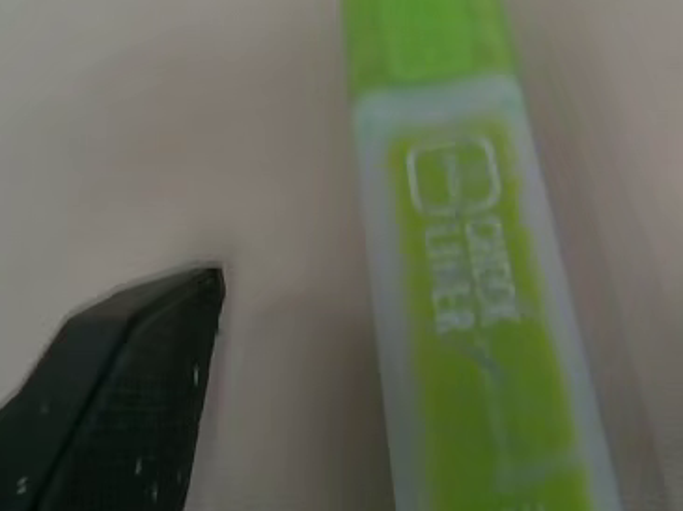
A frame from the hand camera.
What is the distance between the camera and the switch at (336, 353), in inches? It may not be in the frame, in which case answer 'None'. None
The short chunky light green highlighter at (473, 280) — depth, in inches? It may not be in the frame, in which case answer 'None'. about 3.3 in
Compute the depth of the point at (441, 209) in camera coordinates. Measure in inches. about 3.4 in
